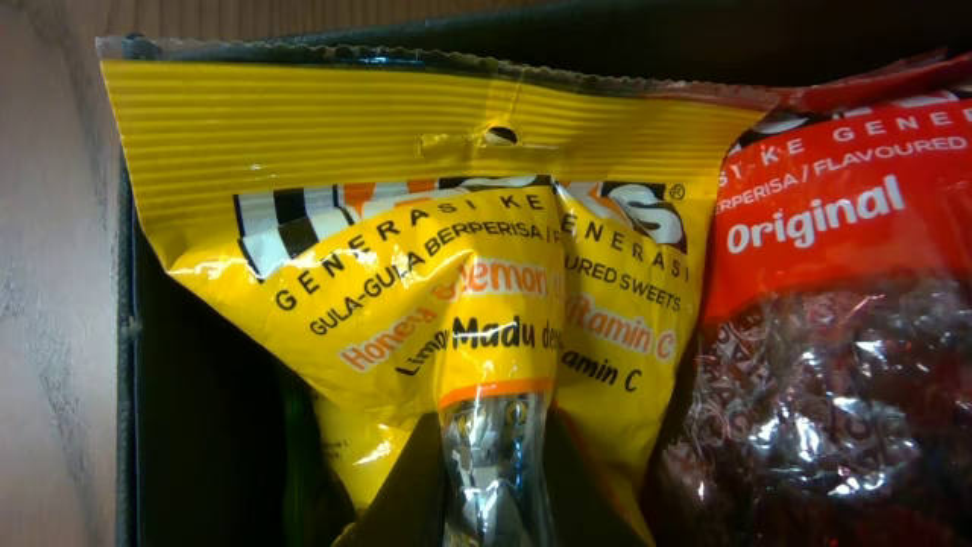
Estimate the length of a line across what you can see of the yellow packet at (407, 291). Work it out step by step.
Physical span ≈ 9.6 cm
Edges: (162, 261), (690, 326)
Apparent span = sqrt((690 - 162)^2 + (326 - 261)^2) = 532 px
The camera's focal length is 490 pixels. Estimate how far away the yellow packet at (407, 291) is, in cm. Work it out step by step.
Depth = focal length * physical span / apparent span = 490 * 9.6 / 532 = 8.8 cm
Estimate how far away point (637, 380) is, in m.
0.092
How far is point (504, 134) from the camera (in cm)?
8.4
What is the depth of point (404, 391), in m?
0.085
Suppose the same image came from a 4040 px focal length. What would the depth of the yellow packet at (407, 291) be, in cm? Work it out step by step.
Depth = focal length * physical span / apparent span = 4040 * 9.6 / 532 = 72.9 cm
